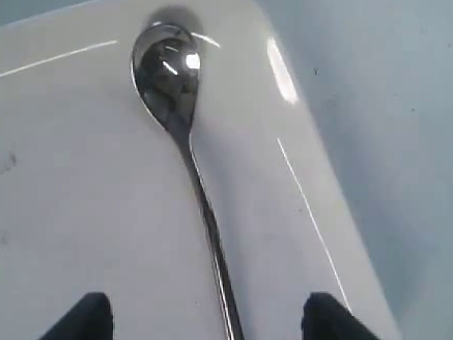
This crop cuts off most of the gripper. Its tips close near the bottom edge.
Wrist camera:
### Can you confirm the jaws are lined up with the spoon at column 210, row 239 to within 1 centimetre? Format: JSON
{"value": false}

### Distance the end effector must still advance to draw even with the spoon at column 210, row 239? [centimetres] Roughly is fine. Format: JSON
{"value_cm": 10}

